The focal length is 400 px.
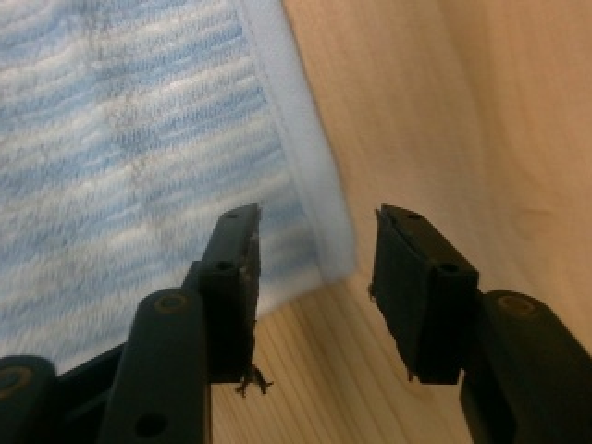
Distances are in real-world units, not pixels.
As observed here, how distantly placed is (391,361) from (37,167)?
0.133 meters

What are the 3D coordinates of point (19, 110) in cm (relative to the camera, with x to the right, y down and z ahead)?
(-8.3, -3.3, 11.6)

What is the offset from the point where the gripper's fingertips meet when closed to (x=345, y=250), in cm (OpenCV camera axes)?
(1.2, 0.3, 2.4)

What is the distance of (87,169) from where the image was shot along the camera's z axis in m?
0.121

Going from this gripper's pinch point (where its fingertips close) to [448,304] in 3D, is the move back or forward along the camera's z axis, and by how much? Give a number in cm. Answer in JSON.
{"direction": "back", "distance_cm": 3.9}

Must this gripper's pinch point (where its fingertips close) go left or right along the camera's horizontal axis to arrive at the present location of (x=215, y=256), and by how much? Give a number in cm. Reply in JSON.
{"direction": "left", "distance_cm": 2.0}

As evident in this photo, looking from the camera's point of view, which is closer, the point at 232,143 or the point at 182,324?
the point at 182,324

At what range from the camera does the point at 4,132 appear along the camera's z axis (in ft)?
0.380

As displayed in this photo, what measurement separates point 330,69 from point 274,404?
11.4 centimetres

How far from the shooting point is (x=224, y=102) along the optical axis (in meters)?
0.124

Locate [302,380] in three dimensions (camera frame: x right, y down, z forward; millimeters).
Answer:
(2, 55, 141)

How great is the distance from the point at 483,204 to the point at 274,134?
2.99 inches

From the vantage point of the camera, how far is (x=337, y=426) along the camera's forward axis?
146mm

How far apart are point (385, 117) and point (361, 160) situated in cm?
1.6

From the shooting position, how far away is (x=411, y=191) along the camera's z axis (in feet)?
0.449

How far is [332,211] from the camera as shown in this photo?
134mm

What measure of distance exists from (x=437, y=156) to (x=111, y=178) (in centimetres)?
10.5

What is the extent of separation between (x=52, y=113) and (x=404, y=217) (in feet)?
0.346

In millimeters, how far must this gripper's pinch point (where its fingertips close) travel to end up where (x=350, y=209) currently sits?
28

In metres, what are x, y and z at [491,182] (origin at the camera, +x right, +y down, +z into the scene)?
(0.067, -0.014, 0.140)

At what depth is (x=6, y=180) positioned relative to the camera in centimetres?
11.8

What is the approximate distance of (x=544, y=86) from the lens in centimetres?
13.8

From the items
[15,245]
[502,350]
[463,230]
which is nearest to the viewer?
[502,350]

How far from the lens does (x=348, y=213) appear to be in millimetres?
135

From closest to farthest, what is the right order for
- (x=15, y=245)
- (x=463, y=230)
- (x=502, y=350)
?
(x=502, y=350) < (x=15, y=245) < (x=463, y=230)

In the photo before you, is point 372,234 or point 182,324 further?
point 372,234

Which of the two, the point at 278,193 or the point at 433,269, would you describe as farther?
the point at 278,193
